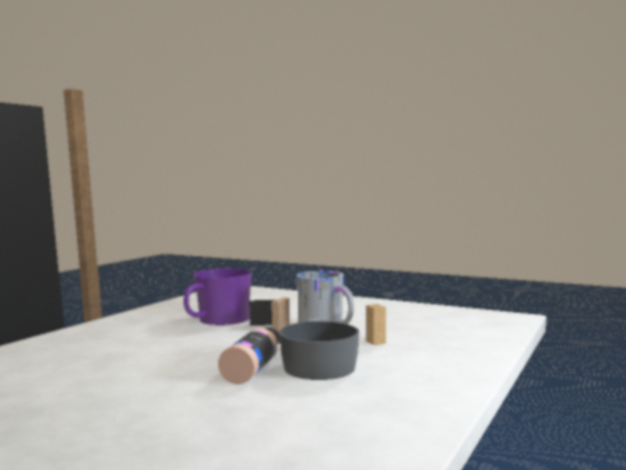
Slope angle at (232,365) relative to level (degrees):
90°
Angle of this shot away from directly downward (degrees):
84°
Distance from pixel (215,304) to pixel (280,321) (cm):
13 cm
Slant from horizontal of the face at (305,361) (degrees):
84°
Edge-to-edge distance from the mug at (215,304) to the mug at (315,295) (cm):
10 cm
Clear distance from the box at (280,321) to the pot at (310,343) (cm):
12 cm
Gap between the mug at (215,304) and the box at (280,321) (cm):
8 cm
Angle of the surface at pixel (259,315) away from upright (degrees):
0°
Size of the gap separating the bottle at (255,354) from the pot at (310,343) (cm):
1 cm
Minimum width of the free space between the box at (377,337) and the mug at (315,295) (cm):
2 cm
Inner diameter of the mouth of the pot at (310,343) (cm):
10 cm
